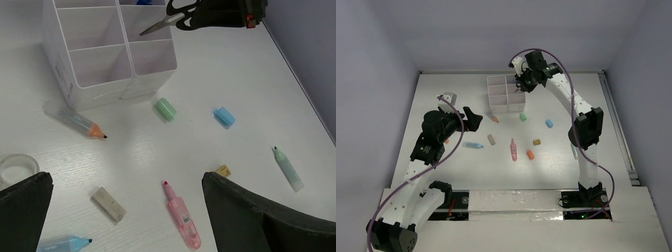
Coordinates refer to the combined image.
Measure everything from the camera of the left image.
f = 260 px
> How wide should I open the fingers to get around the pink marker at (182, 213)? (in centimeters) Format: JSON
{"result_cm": 2.8}
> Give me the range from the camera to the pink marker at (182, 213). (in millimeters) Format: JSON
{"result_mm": 403}
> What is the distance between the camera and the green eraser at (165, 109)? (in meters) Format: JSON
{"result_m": 0.466}
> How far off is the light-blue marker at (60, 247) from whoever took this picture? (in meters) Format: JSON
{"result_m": 0.320}
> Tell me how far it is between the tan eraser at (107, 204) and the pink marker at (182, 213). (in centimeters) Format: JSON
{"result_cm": 12.1}
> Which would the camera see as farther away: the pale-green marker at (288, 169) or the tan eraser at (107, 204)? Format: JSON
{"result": "pale-green marker"}
